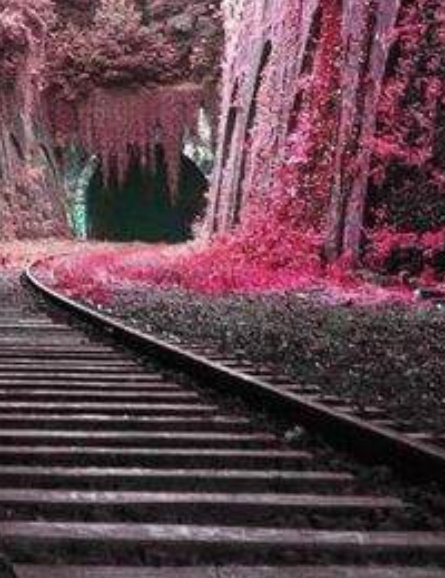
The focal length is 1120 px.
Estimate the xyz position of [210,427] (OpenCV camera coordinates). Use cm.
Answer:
(-6, 66, 548)

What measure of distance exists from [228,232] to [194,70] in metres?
19.2

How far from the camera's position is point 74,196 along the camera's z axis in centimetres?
4539

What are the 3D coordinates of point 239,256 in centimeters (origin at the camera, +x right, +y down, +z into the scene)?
(29, -58, 2005)

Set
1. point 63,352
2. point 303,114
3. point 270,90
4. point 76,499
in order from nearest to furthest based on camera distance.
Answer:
point 76,499 < point 63,352 < point 303,114 < point 270,90

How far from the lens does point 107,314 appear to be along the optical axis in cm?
1064

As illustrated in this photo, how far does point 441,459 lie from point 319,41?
15961mm

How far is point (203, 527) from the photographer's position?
3.67m

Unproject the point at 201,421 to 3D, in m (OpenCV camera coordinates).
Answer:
(-0.11, 0.64, 5.56)

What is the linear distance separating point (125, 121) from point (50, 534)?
129 ft

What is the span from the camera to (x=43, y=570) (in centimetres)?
319

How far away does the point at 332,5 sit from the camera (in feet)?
61.7

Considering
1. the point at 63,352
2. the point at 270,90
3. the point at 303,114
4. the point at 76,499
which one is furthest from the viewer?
the point at 270,90

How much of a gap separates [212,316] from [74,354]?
9.43 ft

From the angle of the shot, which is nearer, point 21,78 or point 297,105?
point 297,105

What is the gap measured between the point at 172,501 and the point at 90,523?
37 cm

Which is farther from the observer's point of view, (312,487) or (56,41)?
(56,41)

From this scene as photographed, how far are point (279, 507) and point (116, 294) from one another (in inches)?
386

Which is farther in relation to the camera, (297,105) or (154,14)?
(154,14)

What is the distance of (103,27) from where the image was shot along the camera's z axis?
1626 inches

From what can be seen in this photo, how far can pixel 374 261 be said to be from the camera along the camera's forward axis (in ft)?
48.7

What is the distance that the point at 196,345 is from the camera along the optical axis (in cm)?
845

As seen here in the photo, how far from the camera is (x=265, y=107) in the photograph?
916 inches
